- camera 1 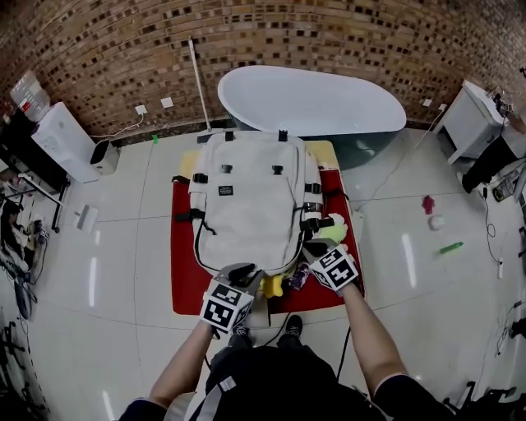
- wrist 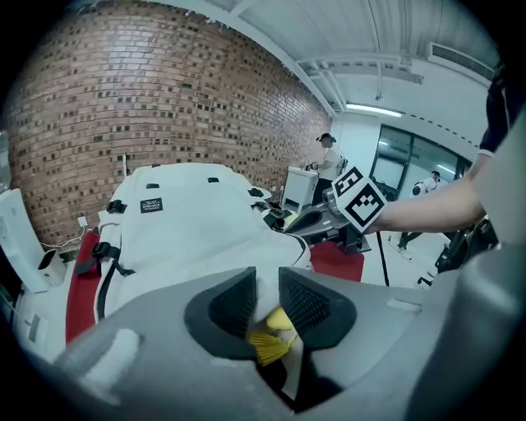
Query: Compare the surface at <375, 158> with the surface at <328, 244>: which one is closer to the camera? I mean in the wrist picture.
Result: The surface at <328, 244>.
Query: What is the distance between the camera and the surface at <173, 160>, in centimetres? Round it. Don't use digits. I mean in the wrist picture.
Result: Ninety-eight centimetres.
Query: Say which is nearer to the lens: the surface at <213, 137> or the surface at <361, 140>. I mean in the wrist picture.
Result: The surface at <213, 137>.
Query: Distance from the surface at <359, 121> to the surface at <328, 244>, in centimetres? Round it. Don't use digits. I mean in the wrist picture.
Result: Four hundred eleven centimetres.
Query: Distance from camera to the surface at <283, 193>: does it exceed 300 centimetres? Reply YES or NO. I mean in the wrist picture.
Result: NO.
